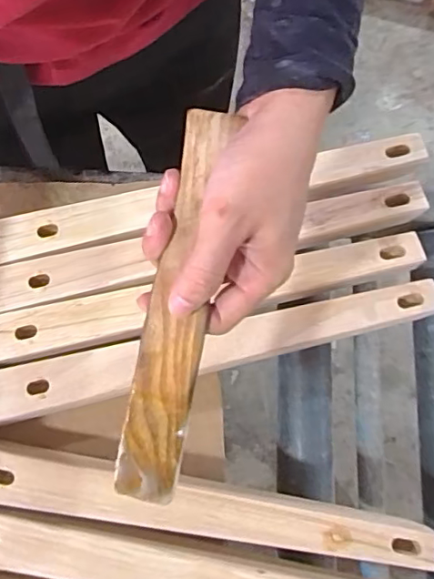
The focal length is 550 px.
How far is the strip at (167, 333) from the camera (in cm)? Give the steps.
Edges: (216, 112), (142, 500)
Physical span ≈ 21.8 cm
Span in pixels = √((216 - 142)² + (500 - 112)²) = 395 px
Distance from the camera = focal length · physical span / span in pixels = 550 · 21.8 / 395 = 30.4 cm
